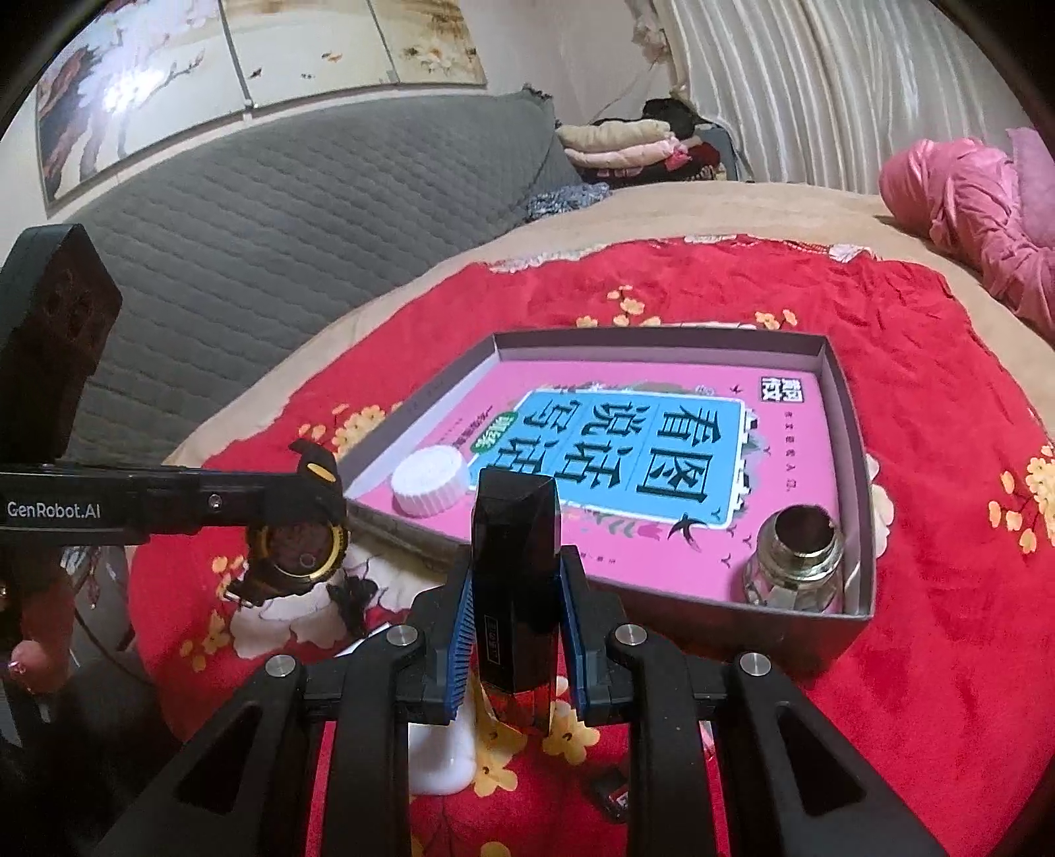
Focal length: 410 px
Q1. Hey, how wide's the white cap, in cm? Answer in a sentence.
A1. To fit around the white cap, the fingers should spread 5.0 cm.

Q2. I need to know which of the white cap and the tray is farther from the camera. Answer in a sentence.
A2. Depth comparison of the white cap and the tray: the farther is the white cap.

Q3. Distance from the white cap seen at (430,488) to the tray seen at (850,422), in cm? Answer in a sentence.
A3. From the tray to the white cap it is 24.3 cm.

